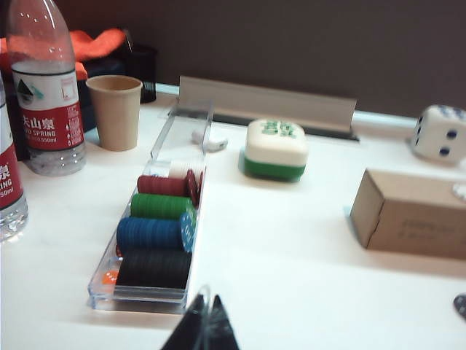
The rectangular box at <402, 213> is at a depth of 33.3 cm.
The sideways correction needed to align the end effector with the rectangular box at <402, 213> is 17.1 cm right.
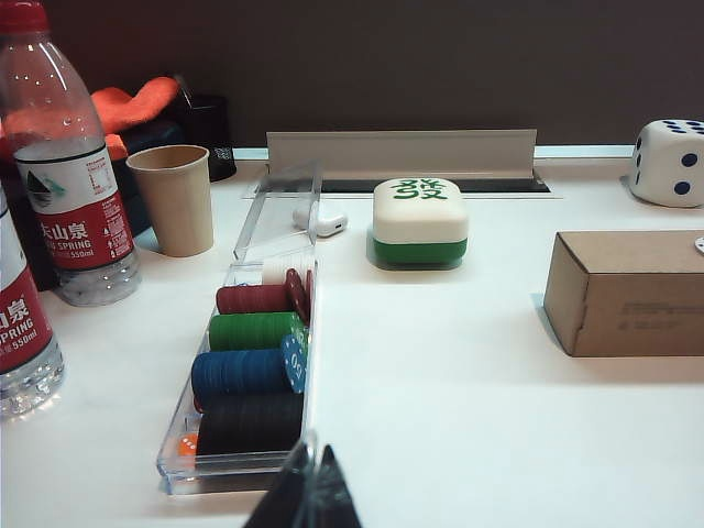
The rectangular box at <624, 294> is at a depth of 32.7 cm.
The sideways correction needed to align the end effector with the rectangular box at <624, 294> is 17.8 cm right.
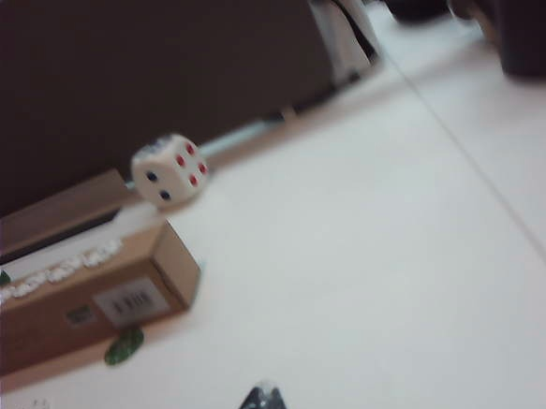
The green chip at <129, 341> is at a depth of 39.8 cm.
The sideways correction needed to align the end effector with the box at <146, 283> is 13.9 cm left.
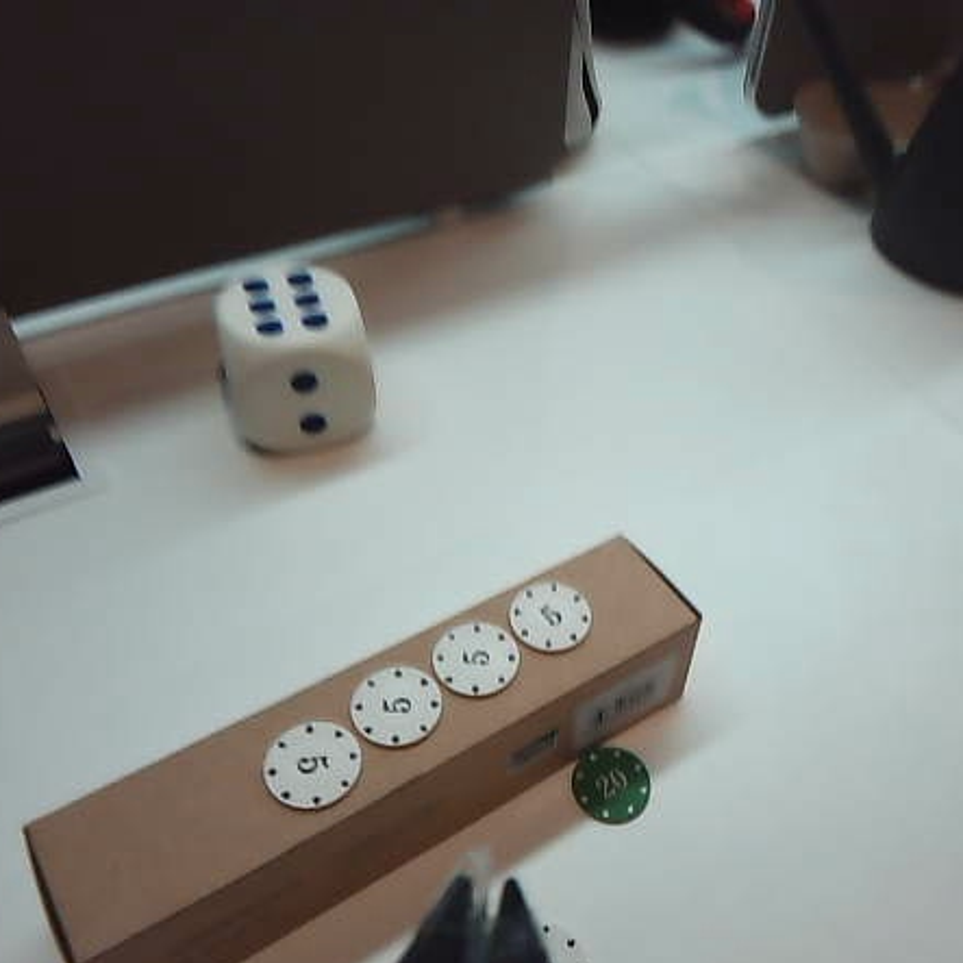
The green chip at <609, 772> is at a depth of 48.7 cm.
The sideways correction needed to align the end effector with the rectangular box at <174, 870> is 14.4 cm left.
